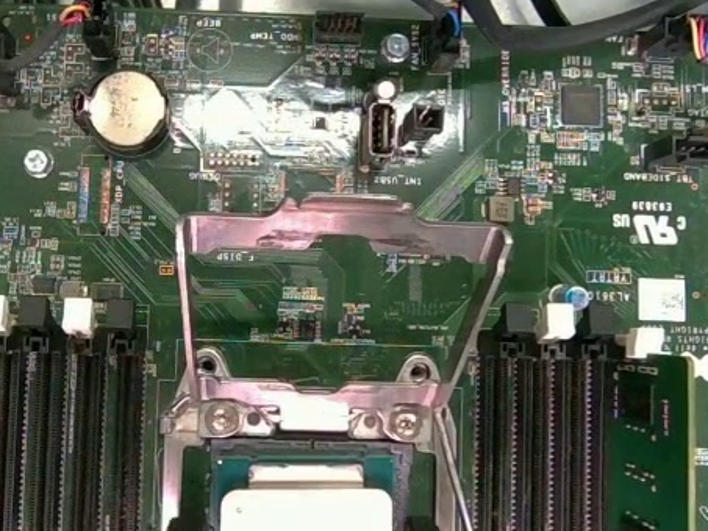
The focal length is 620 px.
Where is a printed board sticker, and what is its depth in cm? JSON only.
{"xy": [661, 297], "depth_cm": 16.6}
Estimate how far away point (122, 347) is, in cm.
15.4
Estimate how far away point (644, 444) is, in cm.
14.4
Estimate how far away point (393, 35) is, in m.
0.167
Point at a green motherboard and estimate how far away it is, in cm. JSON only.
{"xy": [288, 121], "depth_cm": 16.6}
